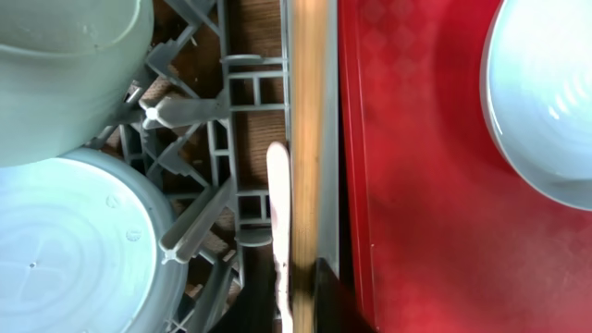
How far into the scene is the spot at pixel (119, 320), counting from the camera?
Looks like 111 millimetres.
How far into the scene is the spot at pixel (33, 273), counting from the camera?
Looks like 104 millimetres.
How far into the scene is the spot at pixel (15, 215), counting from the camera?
Looks like 107 millimetres.
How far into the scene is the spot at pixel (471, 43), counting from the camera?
Looks like 187 millimetres.
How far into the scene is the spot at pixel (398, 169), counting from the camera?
Looks like 203 millimetres.
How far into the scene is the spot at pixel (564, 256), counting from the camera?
Looks like 221 millimetres.
